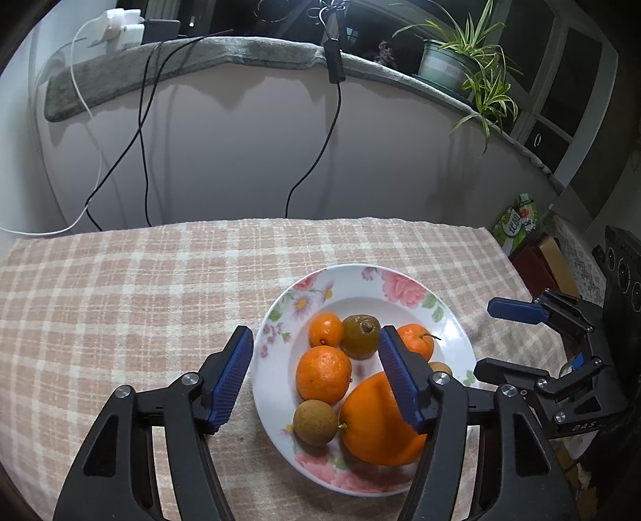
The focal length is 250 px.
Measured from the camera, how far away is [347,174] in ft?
1.391

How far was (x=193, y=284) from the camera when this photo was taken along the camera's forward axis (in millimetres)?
193

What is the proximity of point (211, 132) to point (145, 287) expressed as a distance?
24.5 cm

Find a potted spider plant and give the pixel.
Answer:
[461,55]

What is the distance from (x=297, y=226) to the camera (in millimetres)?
272

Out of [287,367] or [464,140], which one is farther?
[464,140]

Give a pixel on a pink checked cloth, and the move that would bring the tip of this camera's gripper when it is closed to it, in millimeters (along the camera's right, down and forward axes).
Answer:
[120, 289], offset (-172, -15, 36)

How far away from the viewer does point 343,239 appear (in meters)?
0.275

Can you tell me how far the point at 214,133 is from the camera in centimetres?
30.0

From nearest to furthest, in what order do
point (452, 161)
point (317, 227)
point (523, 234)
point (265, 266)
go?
point (265, 266), point (317, 227), point (452, 161), point (523, 234)

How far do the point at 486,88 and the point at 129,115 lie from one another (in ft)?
1.723

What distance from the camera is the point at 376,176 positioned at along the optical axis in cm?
44.0

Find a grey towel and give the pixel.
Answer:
[248, 48]

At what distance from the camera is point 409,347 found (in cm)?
16.5

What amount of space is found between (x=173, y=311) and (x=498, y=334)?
347 mm

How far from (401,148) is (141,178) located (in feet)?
1.495

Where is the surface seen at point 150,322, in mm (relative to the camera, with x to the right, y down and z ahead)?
(-132, 44, 161)

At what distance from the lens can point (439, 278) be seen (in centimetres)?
27.4

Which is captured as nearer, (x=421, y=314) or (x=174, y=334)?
(x=174, y=334)

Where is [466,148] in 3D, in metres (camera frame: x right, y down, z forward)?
(0.329, -0.258, 0.422)
